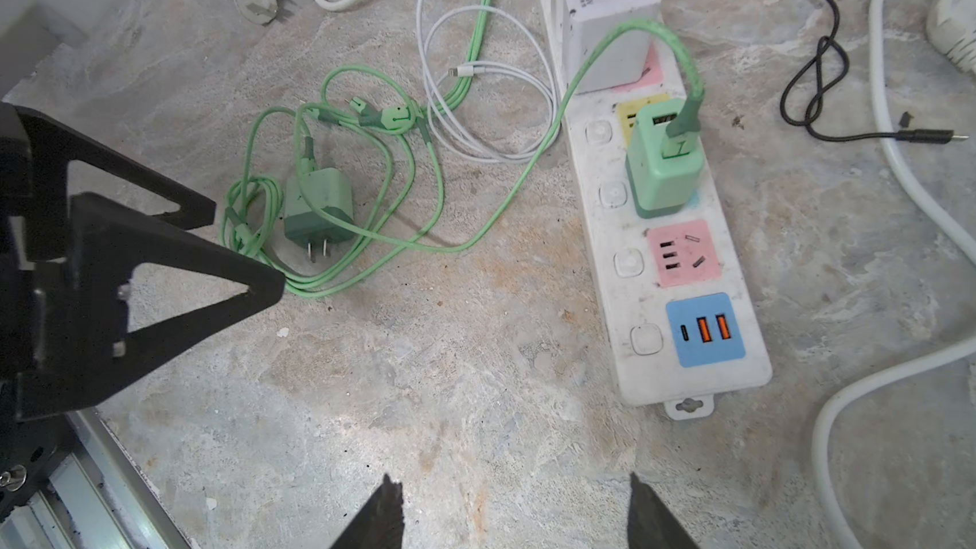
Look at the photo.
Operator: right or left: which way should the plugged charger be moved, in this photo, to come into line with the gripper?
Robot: Left
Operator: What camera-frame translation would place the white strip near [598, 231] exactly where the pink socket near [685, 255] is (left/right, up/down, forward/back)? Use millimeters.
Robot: 48 mm right, 14 mm down and 11 mm back
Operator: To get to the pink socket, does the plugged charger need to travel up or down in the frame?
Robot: Down
